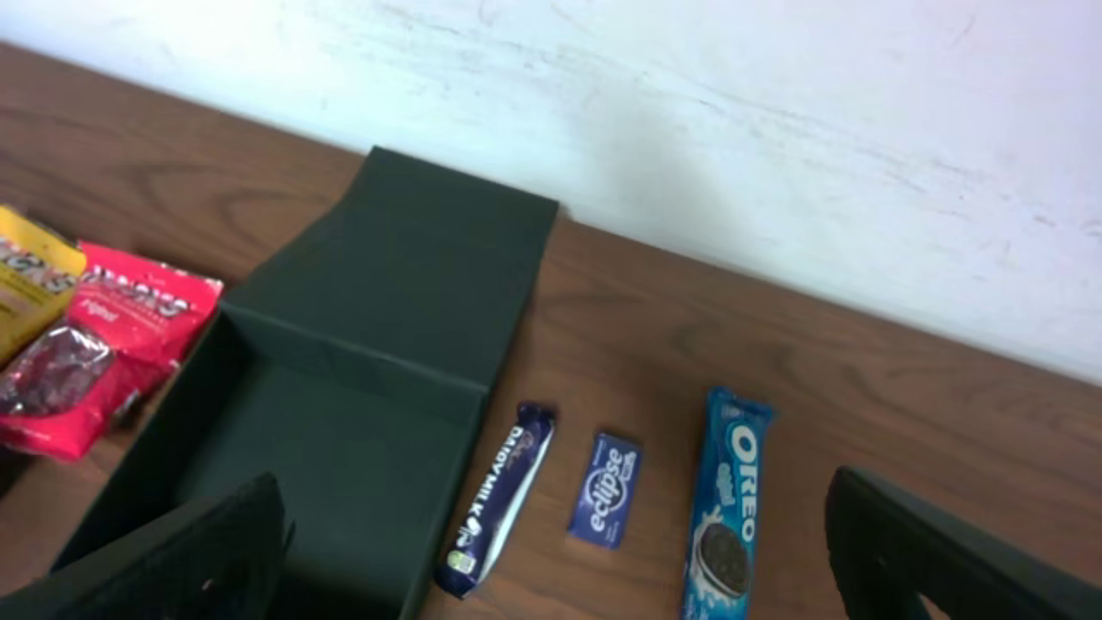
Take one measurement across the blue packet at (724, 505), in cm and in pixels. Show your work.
Real size ≈ 4.6 cm
Edge pixels: (694, 502), (757, 510)
Size in the image = √((757 - 694)² + (510 - 502)²) = 64 px
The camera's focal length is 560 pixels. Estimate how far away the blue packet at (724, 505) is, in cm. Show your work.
Distance from the camera = focal length · real size / size in the image = 560 · 4.6 / 64 = 40.2 cm
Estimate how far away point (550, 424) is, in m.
0.445
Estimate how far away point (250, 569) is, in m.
0.087
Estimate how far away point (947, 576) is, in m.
0.066
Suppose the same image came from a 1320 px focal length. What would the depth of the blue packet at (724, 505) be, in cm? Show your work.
Distance from the camera = focal length · real size / size in the image = 1320 · 4.6 / 64 = 94.9 cm
